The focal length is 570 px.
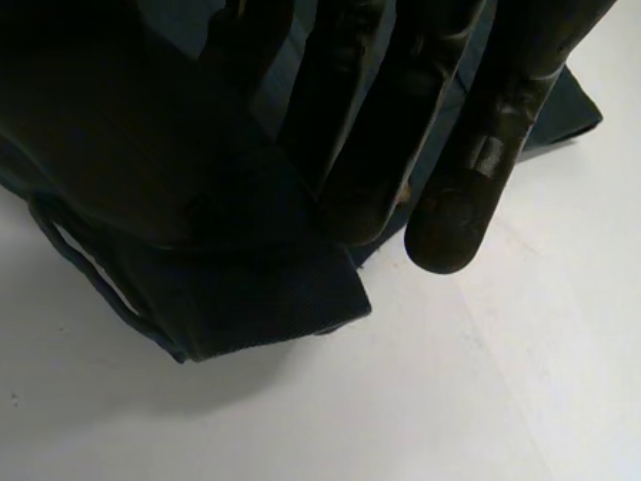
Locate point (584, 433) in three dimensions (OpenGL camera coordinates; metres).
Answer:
(0.123, -0.090, -0.271)

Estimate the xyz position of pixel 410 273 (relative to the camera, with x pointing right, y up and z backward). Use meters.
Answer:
(0.038, -0.014, -0.246)

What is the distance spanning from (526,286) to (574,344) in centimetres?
4.0

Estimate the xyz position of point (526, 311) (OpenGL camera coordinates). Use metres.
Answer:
(0.100, -0.035, -0.284)

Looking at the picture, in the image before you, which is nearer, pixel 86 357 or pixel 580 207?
pixel 86 357

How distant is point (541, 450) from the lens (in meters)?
0.249

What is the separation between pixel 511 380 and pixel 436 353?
0.046m

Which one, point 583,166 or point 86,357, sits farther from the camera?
point 583,166

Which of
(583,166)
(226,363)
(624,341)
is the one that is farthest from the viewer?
(583,166)

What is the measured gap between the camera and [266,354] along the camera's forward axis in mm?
187

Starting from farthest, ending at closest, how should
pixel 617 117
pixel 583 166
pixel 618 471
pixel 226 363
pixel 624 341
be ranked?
1. pixel 617 117
2. pixel 583 166
3. pixel 624 341
4. pixel 618 471
5. pixel 226 363

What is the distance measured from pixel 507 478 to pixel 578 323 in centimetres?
11.1

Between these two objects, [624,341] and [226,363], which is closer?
[226,363]

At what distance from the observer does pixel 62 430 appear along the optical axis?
0.141 meters

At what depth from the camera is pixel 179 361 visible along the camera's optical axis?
166mm

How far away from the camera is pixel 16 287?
0.486ft

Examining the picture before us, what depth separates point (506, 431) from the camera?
9.47 inches

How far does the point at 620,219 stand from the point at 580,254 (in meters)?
0.072

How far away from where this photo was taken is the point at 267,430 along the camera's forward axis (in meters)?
0.176

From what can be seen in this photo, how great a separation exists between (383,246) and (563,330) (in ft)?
0.386

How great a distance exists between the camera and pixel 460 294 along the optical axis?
26.0 cm

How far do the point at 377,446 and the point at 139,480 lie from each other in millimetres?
87

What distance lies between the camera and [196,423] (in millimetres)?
163
